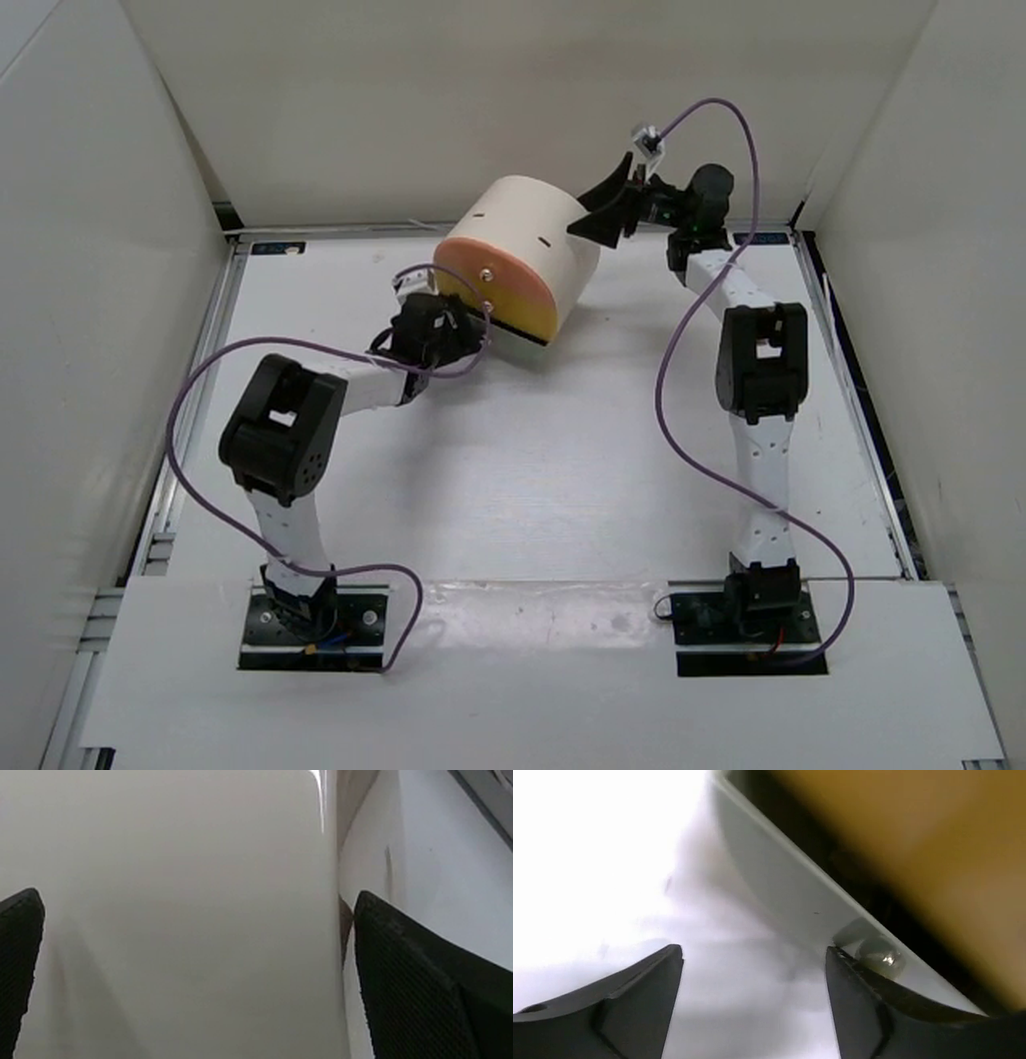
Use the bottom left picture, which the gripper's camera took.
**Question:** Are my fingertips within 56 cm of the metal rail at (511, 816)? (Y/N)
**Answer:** Y

